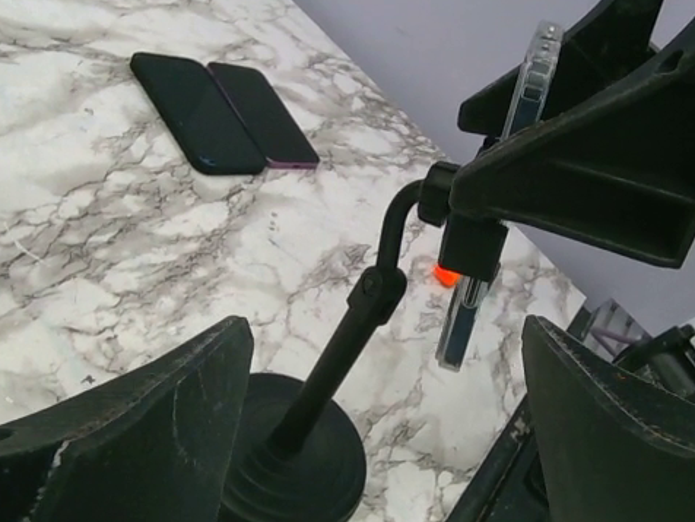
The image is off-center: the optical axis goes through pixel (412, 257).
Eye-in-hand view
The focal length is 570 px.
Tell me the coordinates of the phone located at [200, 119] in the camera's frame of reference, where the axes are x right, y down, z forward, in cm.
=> (-19.2, -12.5, 51.9)
